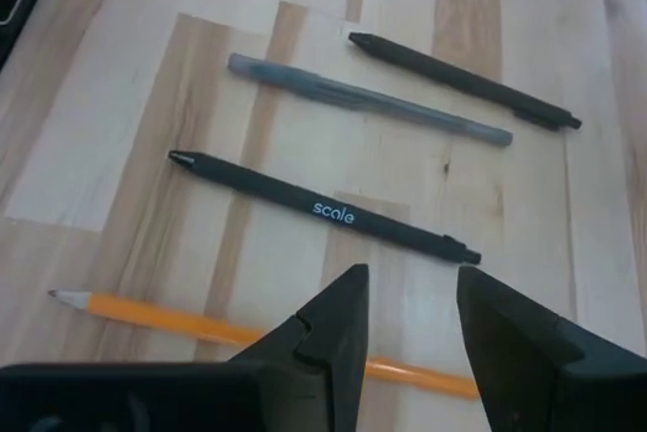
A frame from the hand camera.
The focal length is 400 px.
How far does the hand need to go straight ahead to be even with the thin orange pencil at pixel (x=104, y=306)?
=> That'd be 2.6 centimetres.
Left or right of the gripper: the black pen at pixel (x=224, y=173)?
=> Pretty sure it's left.
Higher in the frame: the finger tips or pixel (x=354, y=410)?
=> In the frame, the finger tips appear higher than pixel (x=354, y=410).
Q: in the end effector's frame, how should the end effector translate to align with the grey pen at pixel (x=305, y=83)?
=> 4.5 centimetres left and 4.5 centimetres up to line up with the grey pen at pixel (x=305, y=83).
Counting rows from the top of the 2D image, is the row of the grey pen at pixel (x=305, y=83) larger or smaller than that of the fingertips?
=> The row number is smaller for the grey pen at pixel (x=305, y=83).
